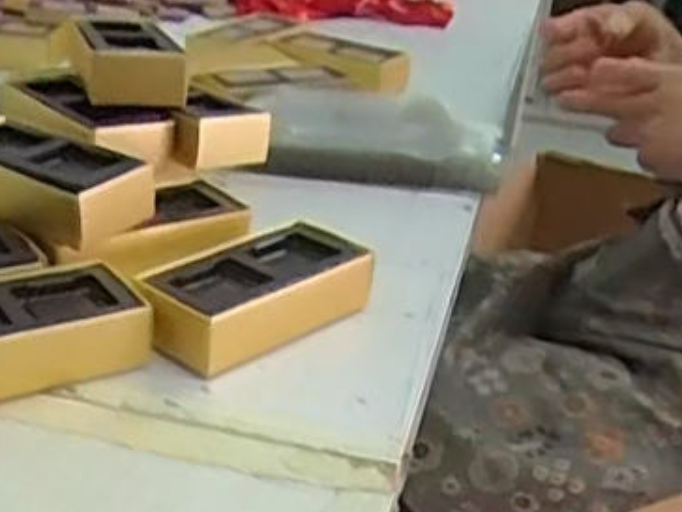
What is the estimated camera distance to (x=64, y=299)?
1.588ft

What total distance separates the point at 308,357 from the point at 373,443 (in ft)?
0.23

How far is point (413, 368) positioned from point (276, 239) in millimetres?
104

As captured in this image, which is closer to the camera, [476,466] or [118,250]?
[118,250]

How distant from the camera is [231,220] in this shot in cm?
58.3

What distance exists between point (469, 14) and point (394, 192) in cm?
62.9

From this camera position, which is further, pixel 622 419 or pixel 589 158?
pixel 589 158

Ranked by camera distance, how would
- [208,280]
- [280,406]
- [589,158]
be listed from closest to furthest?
[280,406] < [208,280] < [589,158]

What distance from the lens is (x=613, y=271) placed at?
36.86 inches

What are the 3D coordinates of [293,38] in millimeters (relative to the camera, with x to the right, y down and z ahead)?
(-42, -189, 945)

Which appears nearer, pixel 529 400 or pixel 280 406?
pixel 280 406

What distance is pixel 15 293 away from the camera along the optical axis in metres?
0.48

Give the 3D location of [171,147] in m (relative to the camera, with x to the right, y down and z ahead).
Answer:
(-0.097, -0.062, 0.612)

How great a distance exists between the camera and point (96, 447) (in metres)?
0.43

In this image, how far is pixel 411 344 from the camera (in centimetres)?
53.0

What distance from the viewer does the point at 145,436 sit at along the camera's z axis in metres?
0.44

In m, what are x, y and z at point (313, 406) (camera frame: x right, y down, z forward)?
(-0.012, 0.066, 0.472)

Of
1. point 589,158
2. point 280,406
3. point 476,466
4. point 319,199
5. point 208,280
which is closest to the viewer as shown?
point 280,406

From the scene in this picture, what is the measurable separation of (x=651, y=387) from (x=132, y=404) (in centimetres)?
49.4

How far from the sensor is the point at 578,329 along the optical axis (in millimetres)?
925

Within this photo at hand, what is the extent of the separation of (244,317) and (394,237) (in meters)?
0.25

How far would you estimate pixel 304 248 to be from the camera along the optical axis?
55.9 centimetres

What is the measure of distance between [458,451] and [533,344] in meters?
0.14
